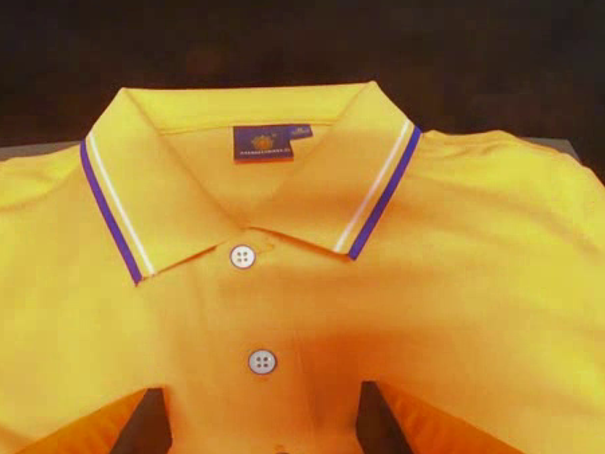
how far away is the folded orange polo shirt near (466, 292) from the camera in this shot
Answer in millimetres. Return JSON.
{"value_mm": 186}

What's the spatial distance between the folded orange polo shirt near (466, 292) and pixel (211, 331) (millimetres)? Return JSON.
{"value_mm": 112}

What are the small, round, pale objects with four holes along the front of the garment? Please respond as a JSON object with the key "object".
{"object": "buttons"}

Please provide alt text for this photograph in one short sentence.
A yellow-orange polo shirt with a striped collar lies flat before a robotic gripper.

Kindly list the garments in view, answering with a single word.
Shirt

